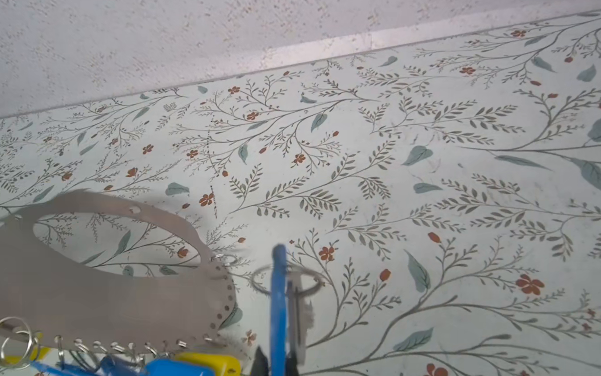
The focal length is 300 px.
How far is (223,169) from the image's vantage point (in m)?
0.34

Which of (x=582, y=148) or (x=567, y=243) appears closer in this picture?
(x=567, y=243)

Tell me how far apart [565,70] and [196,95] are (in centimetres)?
44.9

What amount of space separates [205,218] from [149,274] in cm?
7.1

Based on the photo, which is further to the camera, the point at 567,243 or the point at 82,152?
the point at 82,152

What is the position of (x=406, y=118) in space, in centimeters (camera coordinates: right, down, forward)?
(11.4, -7.0, 34.0)

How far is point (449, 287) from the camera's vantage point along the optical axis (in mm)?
220

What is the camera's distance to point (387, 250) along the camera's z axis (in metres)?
0.24

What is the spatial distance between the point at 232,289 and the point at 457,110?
0.28 meters

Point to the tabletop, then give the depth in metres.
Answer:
(452, 222), 0.252 metres

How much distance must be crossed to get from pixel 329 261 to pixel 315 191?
0.07 metres

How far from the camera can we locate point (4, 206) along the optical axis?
1.203ft

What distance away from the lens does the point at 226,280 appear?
0.23 metres

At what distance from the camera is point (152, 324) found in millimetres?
188

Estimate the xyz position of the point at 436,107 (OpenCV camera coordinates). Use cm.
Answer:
(14.6, -8.1, 34.3)

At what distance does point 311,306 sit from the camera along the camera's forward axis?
0.23 m

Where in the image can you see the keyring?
(13, 343)

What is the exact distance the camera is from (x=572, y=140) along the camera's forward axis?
0.933ft

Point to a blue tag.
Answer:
[279, 296]

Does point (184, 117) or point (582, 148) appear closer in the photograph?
point (582, 148)
